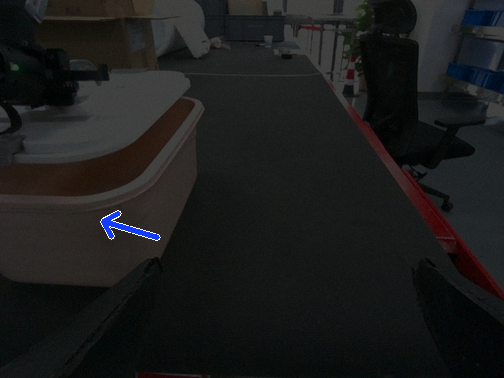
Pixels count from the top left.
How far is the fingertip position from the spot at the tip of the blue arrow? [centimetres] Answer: Around 24.4cm.
